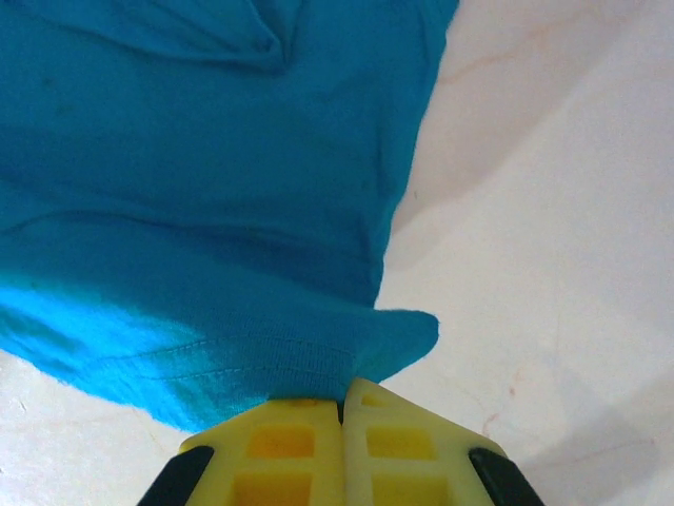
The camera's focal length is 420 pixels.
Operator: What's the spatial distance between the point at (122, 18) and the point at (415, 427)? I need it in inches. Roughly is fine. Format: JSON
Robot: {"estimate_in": 9}
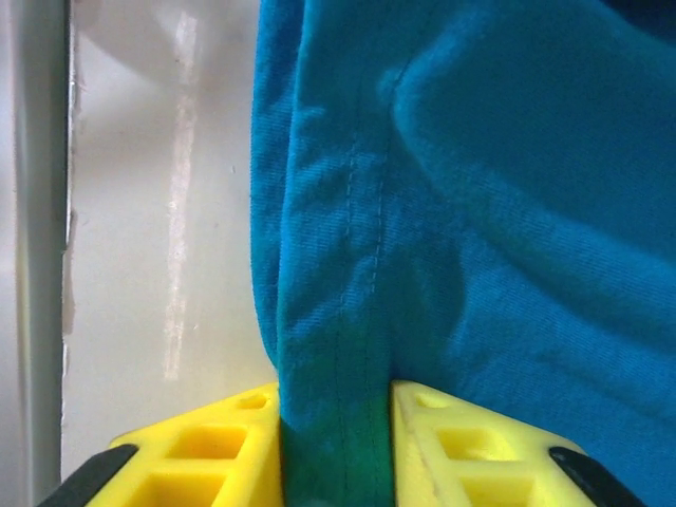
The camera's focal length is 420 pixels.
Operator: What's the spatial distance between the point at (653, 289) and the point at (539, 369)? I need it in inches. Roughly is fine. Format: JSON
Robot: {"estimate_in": 1}
